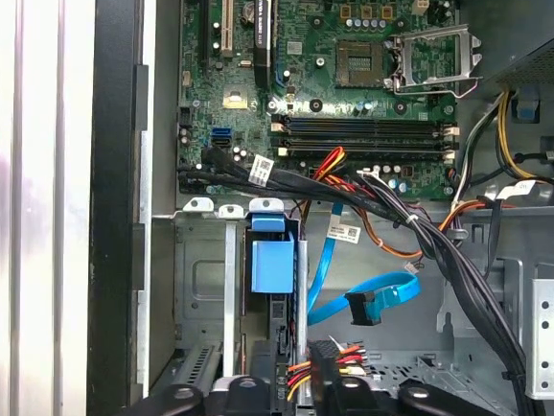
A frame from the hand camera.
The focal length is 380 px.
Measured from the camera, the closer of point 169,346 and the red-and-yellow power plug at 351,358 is the red-and-yellow power plug at 351,358.
